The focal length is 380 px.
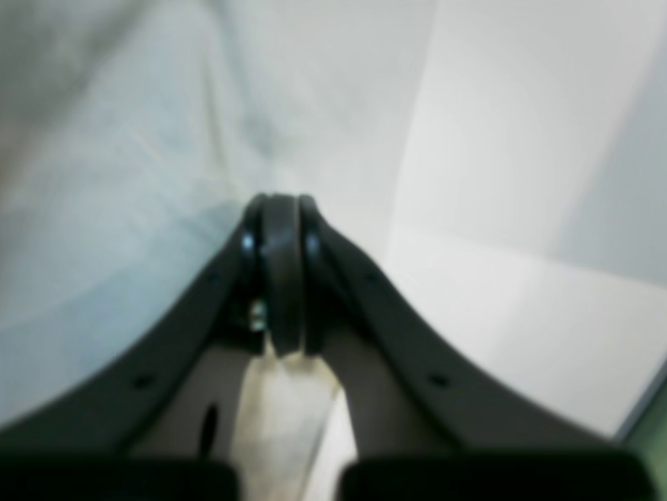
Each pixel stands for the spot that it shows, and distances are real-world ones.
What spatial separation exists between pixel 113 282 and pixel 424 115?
0.127 meters

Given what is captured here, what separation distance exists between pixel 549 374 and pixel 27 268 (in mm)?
214

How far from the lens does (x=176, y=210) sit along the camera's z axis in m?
0.119

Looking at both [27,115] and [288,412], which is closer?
[27,115]

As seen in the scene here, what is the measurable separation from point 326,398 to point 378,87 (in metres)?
0.118

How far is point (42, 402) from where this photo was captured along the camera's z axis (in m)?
0.112

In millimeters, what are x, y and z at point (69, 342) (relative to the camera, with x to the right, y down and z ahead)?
(-84, 29, 113)

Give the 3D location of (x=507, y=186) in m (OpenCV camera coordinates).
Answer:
(0.072, -0.027, 0.168)

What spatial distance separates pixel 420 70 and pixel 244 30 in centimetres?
6.8

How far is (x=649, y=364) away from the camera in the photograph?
20.9cm

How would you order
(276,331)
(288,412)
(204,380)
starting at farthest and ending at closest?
(288,412)
(276,331)
(204,380)

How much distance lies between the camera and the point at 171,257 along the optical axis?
0.121 meters

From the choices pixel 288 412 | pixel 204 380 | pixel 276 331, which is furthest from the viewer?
pixel 288 412

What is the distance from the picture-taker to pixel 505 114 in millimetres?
165

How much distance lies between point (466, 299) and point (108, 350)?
0.452 feet

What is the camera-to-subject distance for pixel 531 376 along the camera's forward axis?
0.599 feet

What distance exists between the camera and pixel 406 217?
0.501 ft

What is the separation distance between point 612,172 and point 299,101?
150 millimetres

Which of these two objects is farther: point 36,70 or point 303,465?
point 303,465

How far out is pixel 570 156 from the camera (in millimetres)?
178

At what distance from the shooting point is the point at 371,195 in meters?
0.147

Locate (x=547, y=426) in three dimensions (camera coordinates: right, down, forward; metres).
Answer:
(0.028, 0.023, 0.053)
